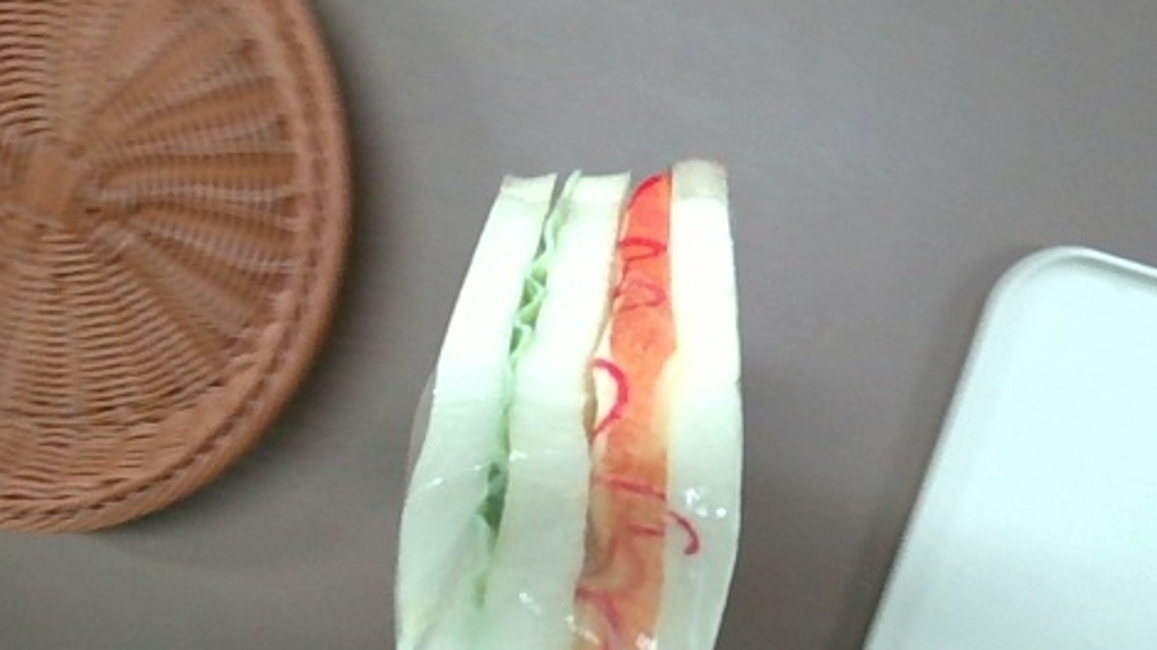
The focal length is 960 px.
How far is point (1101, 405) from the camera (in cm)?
41.0
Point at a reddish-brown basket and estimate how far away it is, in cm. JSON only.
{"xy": [40, 180], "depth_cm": 41.8}
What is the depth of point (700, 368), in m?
0.151
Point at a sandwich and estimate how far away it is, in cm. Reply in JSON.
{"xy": [569, 574], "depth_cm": 12.7}
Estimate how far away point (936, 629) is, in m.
0.431
